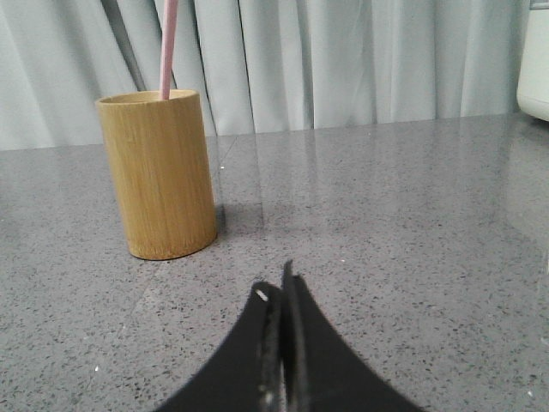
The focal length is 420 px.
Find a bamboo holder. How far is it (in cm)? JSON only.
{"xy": [160, 174], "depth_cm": 32.7}
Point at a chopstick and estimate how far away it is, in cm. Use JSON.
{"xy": [167, 48], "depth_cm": 29.2}
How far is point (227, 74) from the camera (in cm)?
73.5
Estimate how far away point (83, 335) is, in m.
0.27
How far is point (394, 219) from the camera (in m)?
0.39
